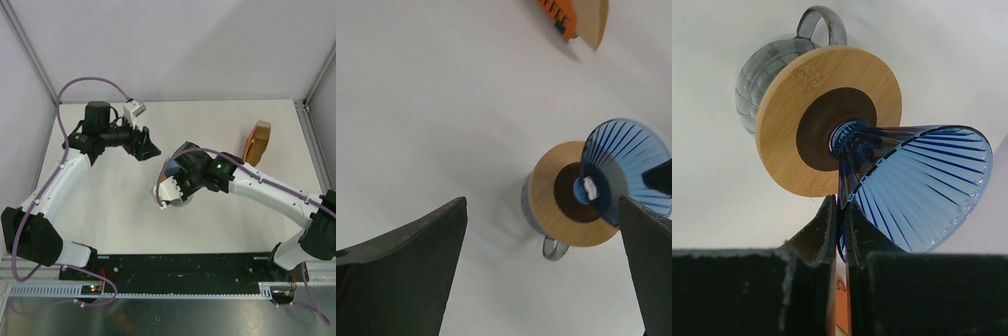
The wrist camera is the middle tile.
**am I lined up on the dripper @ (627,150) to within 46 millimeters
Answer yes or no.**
No.

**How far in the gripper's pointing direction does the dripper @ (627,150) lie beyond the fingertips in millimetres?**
Projected onto the approach axis, the distance from the fingertips to the dripper @ (627,150) comes to 98 millimeters.

